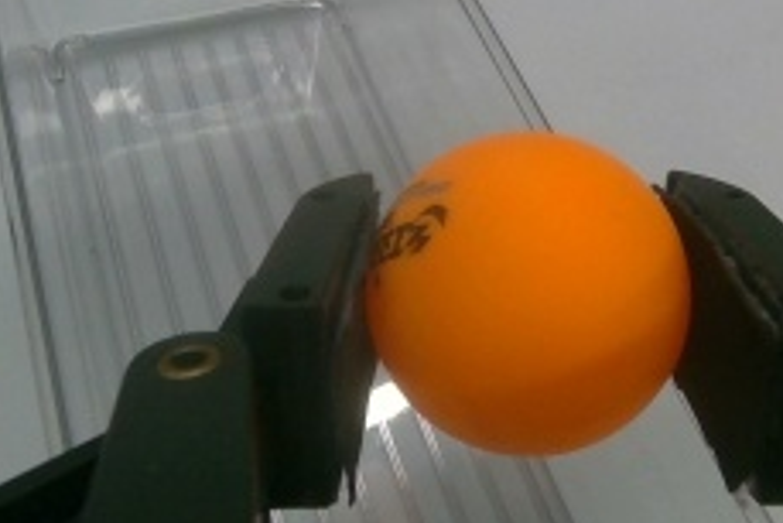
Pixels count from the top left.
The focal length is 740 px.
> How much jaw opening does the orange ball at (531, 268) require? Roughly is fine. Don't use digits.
three centimetres
